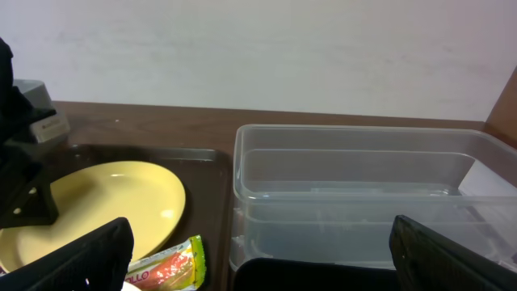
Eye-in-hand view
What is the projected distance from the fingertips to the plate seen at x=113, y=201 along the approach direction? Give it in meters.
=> Roughly 0.203 meters.
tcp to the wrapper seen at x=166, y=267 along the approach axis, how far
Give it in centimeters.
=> Estimated 10.7 centimeters.
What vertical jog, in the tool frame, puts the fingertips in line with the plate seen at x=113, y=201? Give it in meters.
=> The TCP, moving up or down in the gripper's own frame to center on the plate seen at x=113, y=201, needs to go 0.136 meters down.
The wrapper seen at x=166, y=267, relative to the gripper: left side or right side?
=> Should be left.
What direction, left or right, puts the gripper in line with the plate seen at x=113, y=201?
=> Hmm, left.
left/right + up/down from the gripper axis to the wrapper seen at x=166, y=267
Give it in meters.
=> Move the gripper 0.087 meters left and 0.140 meters down.
